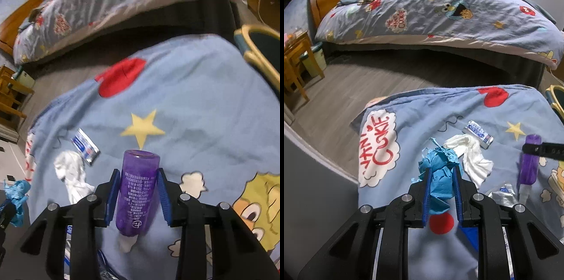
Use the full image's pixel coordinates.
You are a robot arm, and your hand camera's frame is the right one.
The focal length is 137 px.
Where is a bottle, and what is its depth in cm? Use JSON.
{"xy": [529, 169], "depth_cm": 19.3}
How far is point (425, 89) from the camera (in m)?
0.289
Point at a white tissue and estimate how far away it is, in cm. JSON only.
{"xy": [472, 160], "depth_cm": 22.0}
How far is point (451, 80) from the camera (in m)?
0.707
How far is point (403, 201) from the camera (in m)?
0.070
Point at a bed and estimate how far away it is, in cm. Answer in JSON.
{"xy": [443, 19], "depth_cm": 45.9}
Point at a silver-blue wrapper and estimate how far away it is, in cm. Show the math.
Position in the image: (479, 133)
Endpoints: (467, 124), (490, 144)
Size in pixels = √((490 − 467)² + (144 − 124)²) = 30 px
True size ≈ 5.7 cm
Distance = focal length × true size / size in pixels = 137 × 5.7 / 30 = 26.0 cm
